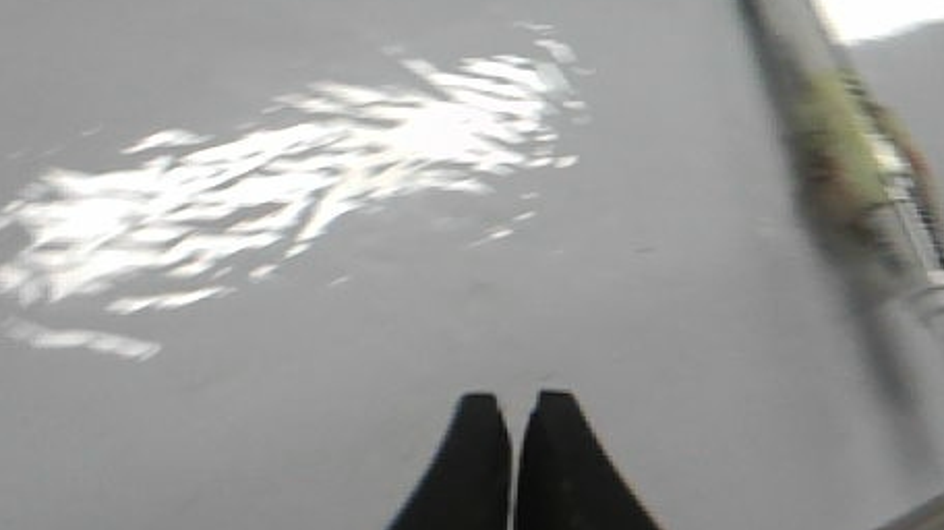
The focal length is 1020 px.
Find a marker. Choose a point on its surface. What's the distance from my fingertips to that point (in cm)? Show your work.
Where the fingertips would meet: at (511, 466), depth ≈ 11.6 cm
Marker: at (866, 174), depth ≈ 26.4 cm
Forward = object depth - fingertip depth = 26.4 - 11.6 = 14.8 cm
Right of the fingertips ≈ 9.1 cm
Down from the fingertips ≈ -3.3 cm
Distance = √(forward² + right² + down²) = √(14.8² + 9.1² + (-3.3)²) = 17.7 cm
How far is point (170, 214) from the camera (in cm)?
21.9
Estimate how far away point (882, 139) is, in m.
0.27
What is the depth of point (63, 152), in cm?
21.8
